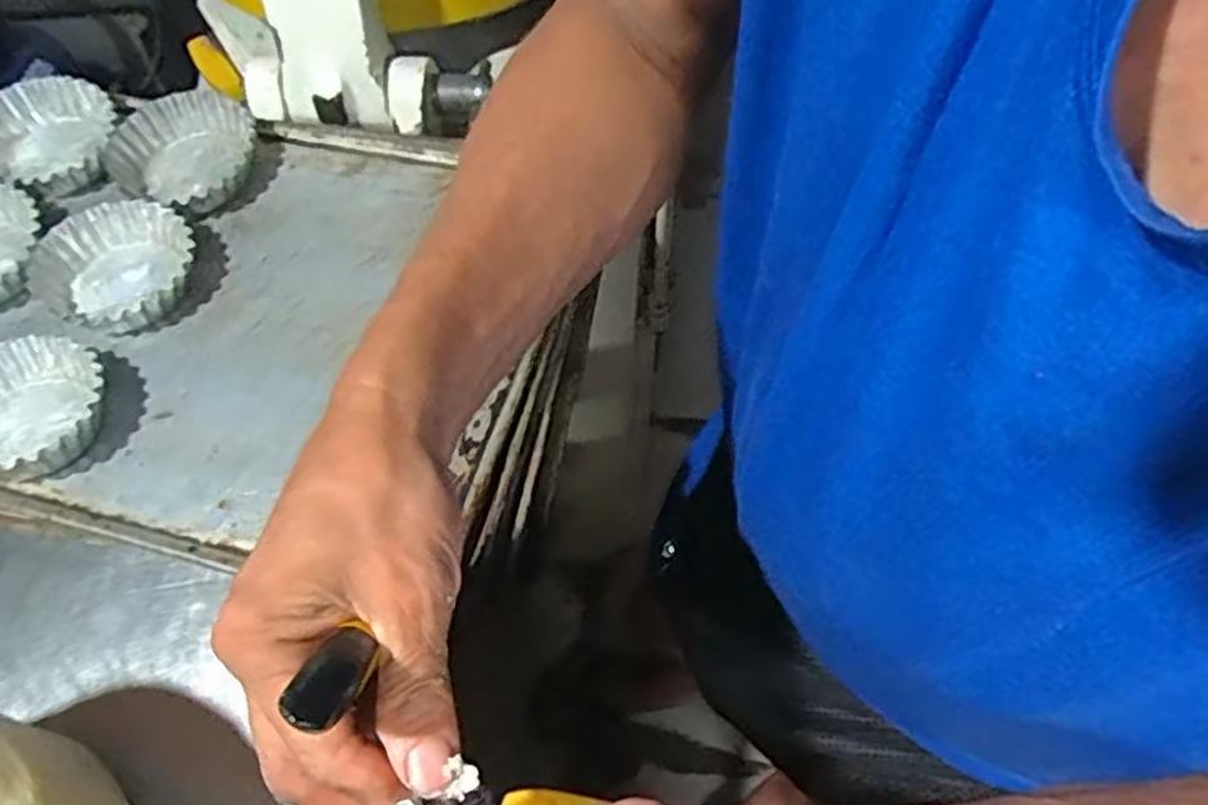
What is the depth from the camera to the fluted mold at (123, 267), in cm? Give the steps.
Edges: (29, 265), (193, 265)
Real span parallel to the image plane ~ 10.8 cm
Span in the image = 193 - 29 = 164 px
Focal length ~ 810 px
Depth = focal length * real span / span in the image = 810 * 10.8 / 164 = 53.3 cm
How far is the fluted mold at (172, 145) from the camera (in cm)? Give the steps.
Edges: (104, 153), (256, 152)
Real span parallel to the image plane ~ 10.8 cm
Span in the image = sqrt((256 - 104)**2 + (153 - 152)**2) = 152 px
Depth = focal length * real span / span in the image = 810 * 10.8 / 152 = 57.6 cm
